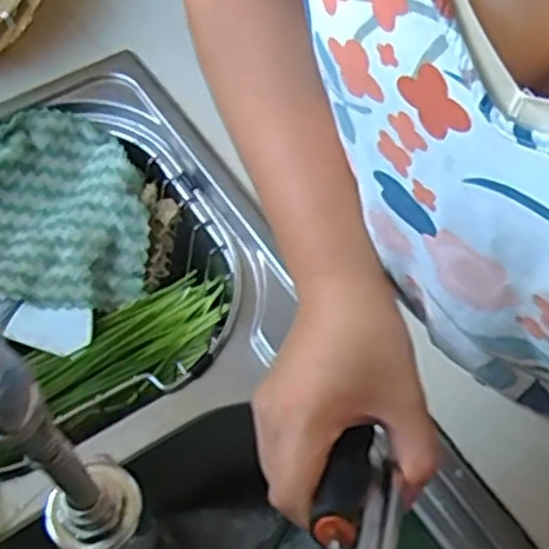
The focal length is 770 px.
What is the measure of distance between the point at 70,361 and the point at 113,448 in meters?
0.110

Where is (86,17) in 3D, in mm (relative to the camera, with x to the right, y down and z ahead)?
(-177, -243, 712)

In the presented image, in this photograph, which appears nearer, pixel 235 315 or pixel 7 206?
pixel 235 315

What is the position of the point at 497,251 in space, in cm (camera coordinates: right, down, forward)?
(8.3, -0.9, 29.4)

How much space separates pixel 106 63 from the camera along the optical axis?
0.669 meters

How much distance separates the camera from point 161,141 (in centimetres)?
64.7

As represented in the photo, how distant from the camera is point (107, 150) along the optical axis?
2.129 feet

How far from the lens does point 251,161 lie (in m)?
0.403

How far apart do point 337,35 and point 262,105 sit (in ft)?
0.347

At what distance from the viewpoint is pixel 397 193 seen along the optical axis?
0.322m

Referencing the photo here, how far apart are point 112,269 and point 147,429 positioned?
0.170 metres

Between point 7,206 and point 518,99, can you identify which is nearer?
point 518,99

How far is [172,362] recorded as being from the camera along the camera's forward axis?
603 millimetres

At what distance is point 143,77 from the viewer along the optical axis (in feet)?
2.180

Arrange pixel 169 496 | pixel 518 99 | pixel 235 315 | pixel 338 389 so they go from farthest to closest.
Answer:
pixel 169 496, pixel 235 315, pixel 338 389, pixel 518 99

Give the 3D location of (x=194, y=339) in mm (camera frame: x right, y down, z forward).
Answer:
(-64, 51, 615)

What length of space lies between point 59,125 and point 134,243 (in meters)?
0.124

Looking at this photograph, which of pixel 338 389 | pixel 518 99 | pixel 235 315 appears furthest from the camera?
pixel 235 315

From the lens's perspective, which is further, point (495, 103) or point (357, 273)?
point (357, 273)

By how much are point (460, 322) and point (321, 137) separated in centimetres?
10.9

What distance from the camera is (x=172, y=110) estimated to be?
65.8cm

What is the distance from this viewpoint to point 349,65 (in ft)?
0.943

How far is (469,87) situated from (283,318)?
13.01 inches
